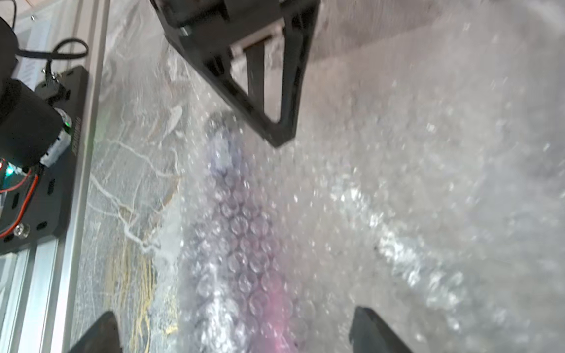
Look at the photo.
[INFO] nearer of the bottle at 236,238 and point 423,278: Point 423,278
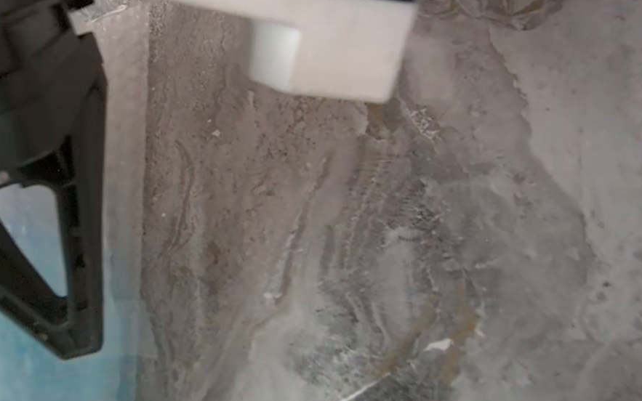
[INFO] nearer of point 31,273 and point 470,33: Point 31,273
